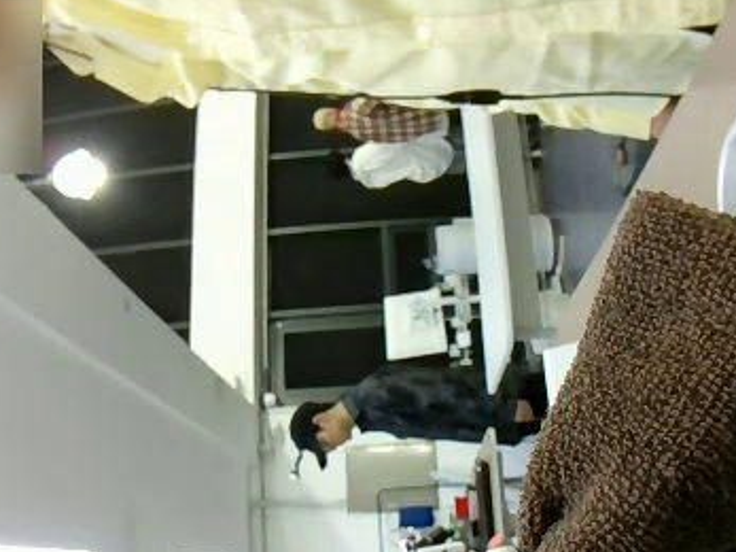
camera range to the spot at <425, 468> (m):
5.80
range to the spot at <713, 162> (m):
0.55
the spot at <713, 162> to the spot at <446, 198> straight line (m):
5.72
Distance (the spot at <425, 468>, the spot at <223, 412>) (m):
1.62
